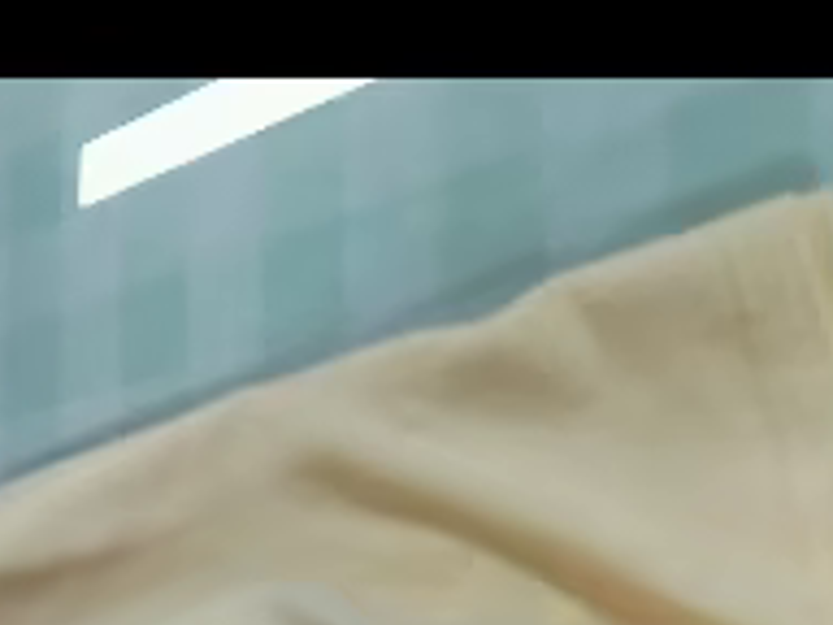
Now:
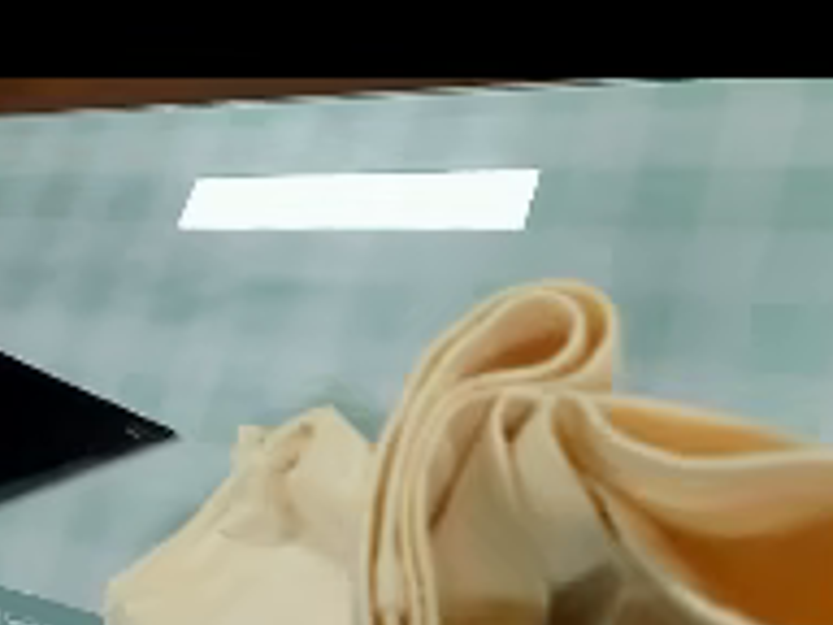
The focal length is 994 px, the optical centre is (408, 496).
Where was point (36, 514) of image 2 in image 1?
out of view
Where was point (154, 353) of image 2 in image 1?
out of view
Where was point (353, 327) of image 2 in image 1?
out of view
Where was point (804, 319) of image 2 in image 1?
[307, 287]
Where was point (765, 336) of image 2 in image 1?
[276, 323]
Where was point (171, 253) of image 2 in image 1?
out of view
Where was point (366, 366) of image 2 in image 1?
out of view
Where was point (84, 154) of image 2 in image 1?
out of view
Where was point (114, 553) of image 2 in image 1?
out of view
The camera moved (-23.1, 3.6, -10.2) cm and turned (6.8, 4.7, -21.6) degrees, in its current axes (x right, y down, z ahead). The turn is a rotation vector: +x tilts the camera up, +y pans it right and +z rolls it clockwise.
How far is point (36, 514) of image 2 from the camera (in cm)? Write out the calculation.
Match in image 1: out of view, so can't triangulate
Depth ≈ 64.4 cm
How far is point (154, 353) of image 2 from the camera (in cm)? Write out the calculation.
Match in image 1: out of view, so can't triangulate
Depth ≈ 65.1 cm
